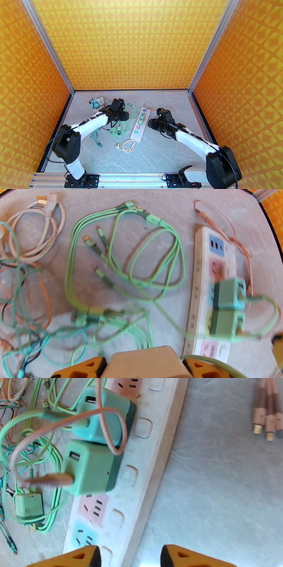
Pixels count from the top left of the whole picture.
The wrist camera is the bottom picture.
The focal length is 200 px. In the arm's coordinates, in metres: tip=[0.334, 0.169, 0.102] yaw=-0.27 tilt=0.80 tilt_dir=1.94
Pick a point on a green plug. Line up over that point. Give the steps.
Green plug: pixel (95, 468)
Spot straight below the gripper: (188, 511)
Offset right in the picture ≈ -0.055 m
Offset up in the picture ≈ 0.040 m
Picture right, in the arm's axes = (cos(yaw), sin(yaw)) = (cos(-0.27), sin(-0.27)) = (0.964, -0.267)
Picture up, in the arm's axes = (-sin(yaw), cos(yaw)) = (0.267, 0.964)
Move = offset right * picture right + offset up * picture up = -0.055 * (0.964, -0.267) + 0.040 * (0.267, 0.964) = (-0.042, 0.053) m
Goal = tip + move = (0.334, 0.169) + (-0.042, 0.053) = (0.292, 0.222) m
Length of the move = sqrt((-0.042)^2 + 0.053^2) = 0.068 m
Lined up before moving (within 0.02 m)? 0.068 >= 0.02, so no
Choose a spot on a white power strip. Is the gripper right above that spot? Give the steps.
White power strip: pixel (157, 446)
Spot straight below the gripper: (188, 511)
Offset right in the picture ≈ -0.018 m
Offset up in the picture ≈ 0.057 m
Picture right, in the arm's axes = (cos(yaw), sin(yaw)) = (cos(-0.27), sin(-0.27)) = (0.964, -0.267)
Picture up, in the arm's axes = (-sin(yaw), cos(yaw)) = (0.267, 0.964)
Move = offset right * picture right + offset up * picture up = -0.018 * (0.964, -0.267) + 0.057 * (0.267, 0.964) = (-0.002, 0.060) m
Goal = tip + move = (0.334, 0.169) + (-0.002, 0.060) = (0.332, 0.229) m
Length of the move = sqrt((-0.002)^2 + 0.060^2) = 0.060 m
Lined up (within 0.02 m)? 0.060 >= 0.02, so no
